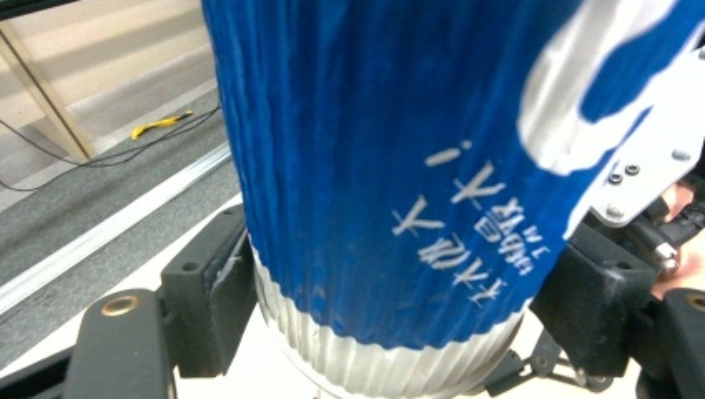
(1) How far away does the spot at 374,167 sit from the point where this was shot in inches?
Solution: 1.8 inches
(2) The surface at 245,243 or the surface at 398,303, farther from camera?
Solution: The surface at 245,243
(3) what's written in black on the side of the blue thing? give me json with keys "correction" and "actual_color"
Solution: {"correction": "the writing on it isn't black", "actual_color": "white"}
(4) Could you estimate how much farther the surface at 65,29 is from the camera than the surface at 664,188 in inches?
Solution: 44.6 inches
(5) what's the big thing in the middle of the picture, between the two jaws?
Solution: it's a paper cup with ridged sides.
(6) How long would a straight line from the spot at 374,167 to the surface at 398,303 be in inches?
Solution: 1.0 inches
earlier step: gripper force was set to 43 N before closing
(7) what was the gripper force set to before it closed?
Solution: 43 N
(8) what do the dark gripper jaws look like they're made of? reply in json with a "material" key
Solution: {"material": "black plastic or rubber, with metal fasteners"}
